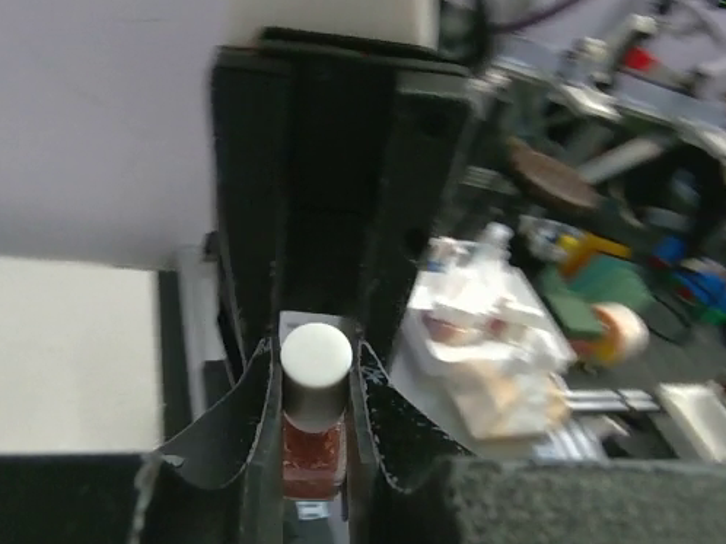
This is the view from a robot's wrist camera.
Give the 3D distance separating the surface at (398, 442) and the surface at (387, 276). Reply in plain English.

Straight line: 0.085 m.

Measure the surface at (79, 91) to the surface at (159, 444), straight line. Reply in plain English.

They're about 0.394 m apart.

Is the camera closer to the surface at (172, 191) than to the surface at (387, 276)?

no

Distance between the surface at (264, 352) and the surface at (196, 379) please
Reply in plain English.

Best guess: 0.552 m.

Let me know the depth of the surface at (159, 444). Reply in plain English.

I'd estimate 0.578 m.

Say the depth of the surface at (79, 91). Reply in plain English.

Approximately 0.614 m.

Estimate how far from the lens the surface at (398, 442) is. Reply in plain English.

The depth is 0.083 m.

